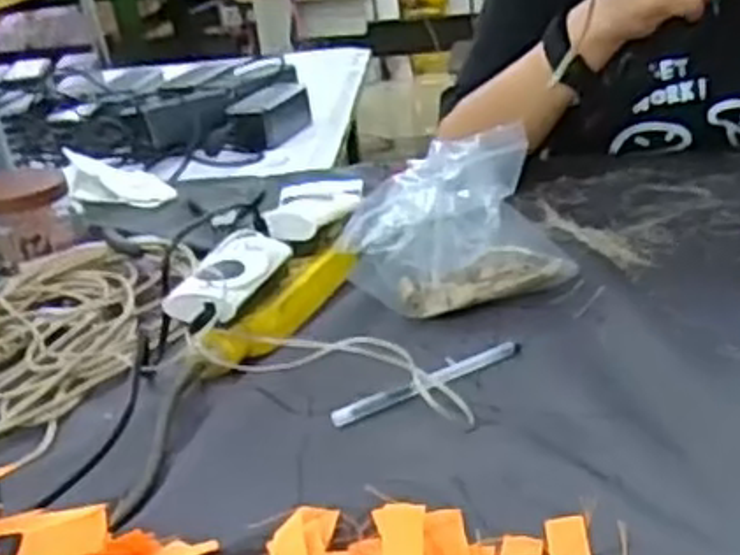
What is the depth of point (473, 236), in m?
0.74
